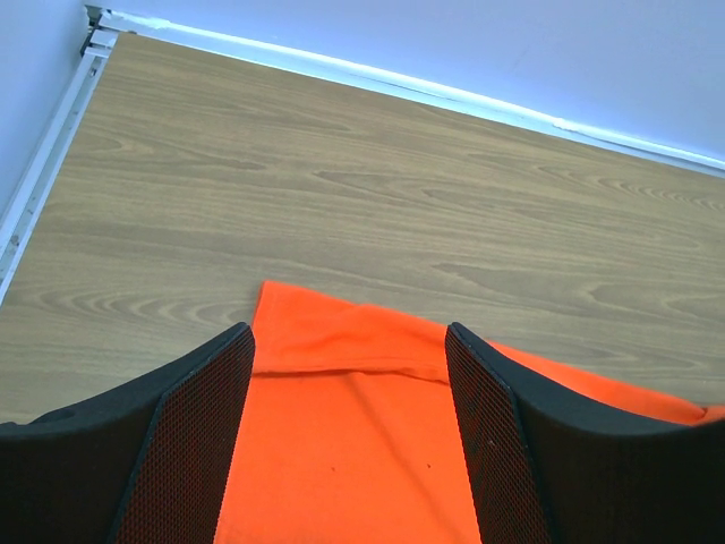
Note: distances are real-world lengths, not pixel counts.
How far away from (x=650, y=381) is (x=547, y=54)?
15.86 inches

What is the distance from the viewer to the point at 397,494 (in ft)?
1.16

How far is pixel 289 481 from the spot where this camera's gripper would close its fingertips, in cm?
24.0

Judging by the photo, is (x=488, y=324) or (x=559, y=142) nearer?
(x=488, y=324)

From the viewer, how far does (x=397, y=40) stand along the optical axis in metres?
0.54

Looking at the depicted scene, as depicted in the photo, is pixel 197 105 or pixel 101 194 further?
pixel 197 105

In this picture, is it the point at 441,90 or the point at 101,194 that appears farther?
the point at 441,90

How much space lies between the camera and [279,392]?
1.195ft

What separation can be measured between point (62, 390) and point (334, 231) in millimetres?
263

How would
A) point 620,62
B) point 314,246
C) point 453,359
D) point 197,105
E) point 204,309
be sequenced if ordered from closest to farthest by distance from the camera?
point 453,359 → point 204,309 → point 314,246 → point 197,105 → point 620,62

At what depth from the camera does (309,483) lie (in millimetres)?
341

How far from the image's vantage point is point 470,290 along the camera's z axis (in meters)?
0.46

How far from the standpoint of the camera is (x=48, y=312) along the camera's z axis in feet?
1.13

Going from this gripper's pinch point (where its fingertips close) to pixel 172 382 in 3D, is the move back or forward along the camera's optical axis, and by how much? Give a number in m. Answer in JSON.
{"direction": "back", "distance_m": 0.056}

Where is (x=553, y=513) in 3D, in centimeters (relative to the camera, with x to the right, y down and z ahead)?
(2.9, 3.6, 6.8)

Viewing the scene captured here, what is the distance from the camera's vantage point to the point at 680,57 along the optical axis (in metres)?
0.54

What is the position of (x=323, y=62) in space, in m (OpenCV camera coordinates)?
(-0.053, -0.269, 0.550)

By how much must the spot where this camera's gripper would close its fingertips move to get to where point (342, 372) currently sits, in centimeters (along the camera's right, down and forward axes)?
(-1.4, 6.5, 23.5)

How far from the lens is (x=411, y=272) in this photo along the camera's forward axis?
45.1cm

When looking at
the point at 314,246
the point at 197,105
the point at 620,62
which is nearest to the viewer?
the point at 314,246

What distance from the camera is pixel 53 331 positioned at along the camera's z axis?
34.1 centimetres

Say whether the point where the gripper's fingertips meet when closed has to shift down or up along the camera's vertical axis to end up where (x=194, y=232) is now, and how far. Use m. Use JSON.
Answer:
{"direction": "up", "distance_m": 0.058}

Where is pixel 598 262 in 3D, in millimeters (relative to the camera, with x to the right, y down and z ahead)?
(279, -19, 528)

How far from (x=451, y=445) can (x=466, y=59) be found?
0.46 m

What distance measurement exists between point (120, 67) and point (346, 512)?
489 millimetres

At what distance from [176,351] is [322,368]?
120mm

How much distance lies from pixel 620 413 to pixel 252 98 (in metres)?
0.51
